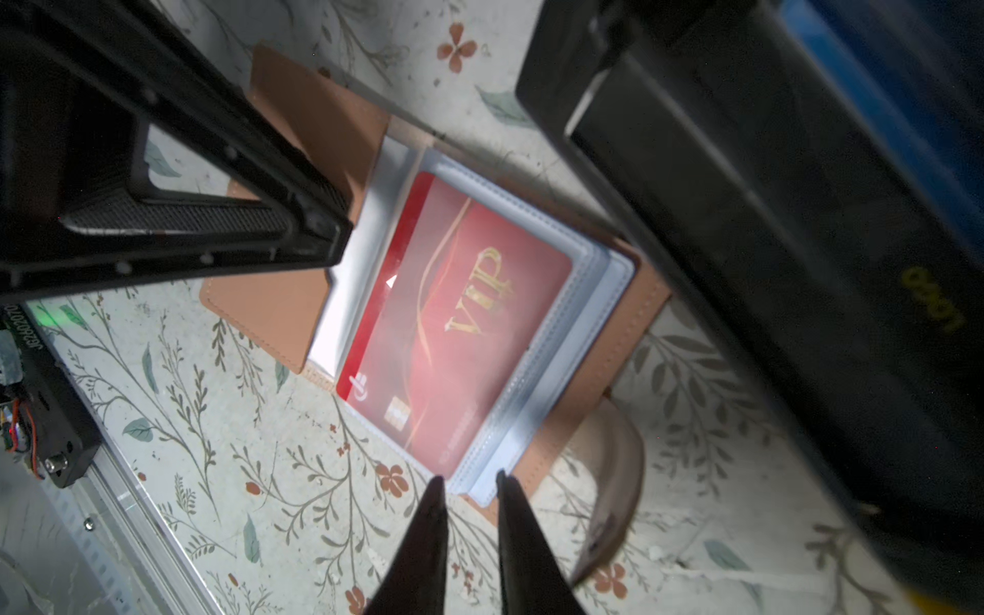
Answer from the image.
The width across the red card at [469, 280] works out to 54 millimeters.
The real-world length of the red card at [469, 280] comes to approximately 84 millimeters.
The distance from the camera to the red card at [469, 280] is 107 millimeters.
